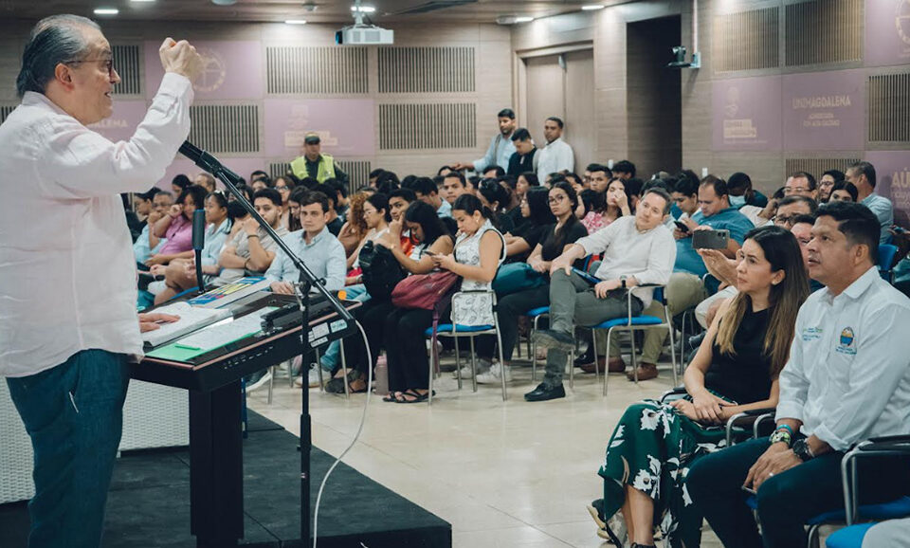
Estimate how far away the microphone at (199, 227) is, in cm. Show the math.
Edges: (199, 208), (198, 251)
Actual span across the line of sight ≈ 13.7 cm
Apparent span = sqrt((199 - 198)^2 + (251 - 208)^2) = 43 px
Focal length ≈ 1220 px
Distance from the camera = focal length * actual span / apparent span = 1220 * 13.7 / 43 = 388.7 cm
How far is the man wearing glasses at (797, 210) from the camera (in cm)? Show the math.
Edges: (773, 222), (813, 200)
Actual span across the line of sight ≈ 23.7 cm
Apparent span = sqrt((813 - 773)^2 + (222 - 200)^2) = 46 px
Distance from the camera = focal length * actual span / apparent span = 1220 * 23.7 / 46 = 628.6 cm
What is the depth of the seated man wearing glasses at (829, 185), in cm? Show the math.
Edges: (842, 172), (820, 201)
Actual span across the line of sight ≈ 27.8 cm
Apparent span = sqrt((842 - 820)^2 + (201 - 172)^2) = 36 px
Distance from the camera = focal length * actual span / apparent span = 1220 * 27.8 / 36 = 942.1 cm
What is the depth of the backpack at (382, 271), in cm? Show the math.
Edges: (380, 244), (380, 301)
Actual span across the line of sight ≈ 35.8 cm
Apparent span = 301 - 244 = 57 px
Distance from the camera = focal length * actual span / apparent span = 1220 * 35.8 / 57 = 766.2 cm
